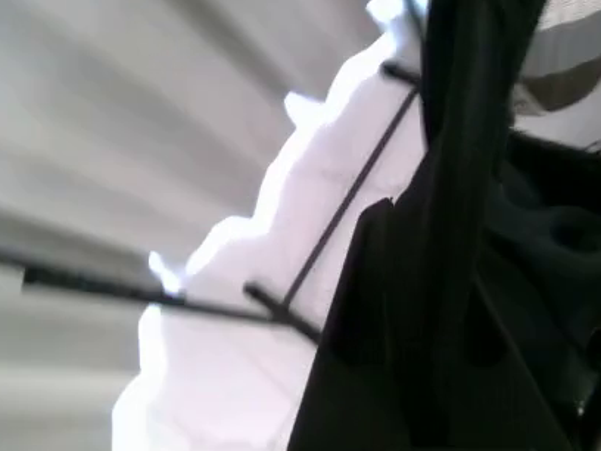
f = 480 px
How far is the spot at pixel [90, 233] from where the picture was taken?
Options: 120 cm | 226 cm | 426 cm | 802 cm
120 cm
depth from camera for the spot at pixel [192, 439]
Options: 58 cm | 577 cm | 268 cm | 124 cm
124 cm
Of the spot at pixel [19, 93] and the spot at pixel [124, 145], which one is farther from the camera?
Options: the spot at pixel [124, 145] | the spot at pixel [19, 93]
the spot at pixel [124, 145]
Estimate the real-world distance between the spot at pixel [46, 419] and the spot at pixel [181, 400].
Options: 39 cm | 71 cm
39 cm
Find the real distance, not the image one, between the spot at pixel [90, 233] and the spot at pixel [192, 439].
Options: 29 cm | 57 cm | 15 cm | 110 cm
57 cm
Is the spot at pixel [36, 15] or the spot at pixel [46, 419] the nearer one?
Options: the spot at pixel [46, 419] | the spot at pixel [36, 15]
the spot at pixel [36, 15]
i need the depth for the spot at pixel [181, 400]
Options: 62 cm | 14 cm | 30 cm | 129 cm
129 cm
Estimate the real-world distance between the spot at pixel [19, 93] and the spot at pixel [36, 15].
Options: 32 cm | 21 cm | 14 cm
14 cm
